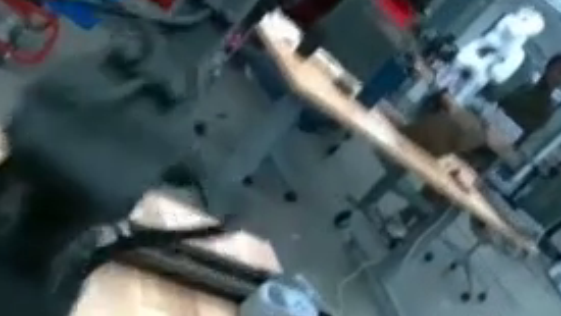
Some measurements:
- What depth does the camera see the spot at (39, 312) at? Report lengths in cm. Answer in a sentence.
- The depth of the spot at (39, 312) is 27.8 centimetres.
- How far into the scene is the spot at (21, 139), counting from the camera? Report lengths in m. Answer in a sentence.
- The camera is separated from the spot at (21, 139) by 0.261 metres.
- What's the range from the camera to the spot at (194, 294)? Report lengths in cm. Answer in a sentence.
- The estimated depth of the spot at (194, 294) from the camera is 84.3 centimetres.
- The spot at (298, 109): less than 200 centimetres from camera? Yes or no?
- no
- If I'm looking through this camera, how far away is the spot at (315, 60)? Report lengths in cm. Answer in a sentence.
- The camera sees the spot at (315, 60) at a depth of 278.4 centimetres.
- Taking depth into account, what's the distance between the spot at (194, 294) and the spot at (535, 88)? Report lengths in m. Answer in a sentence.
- A string stretched from the spot at (194, 294) to the spot at (535, 88) would measure 3.996 metres.
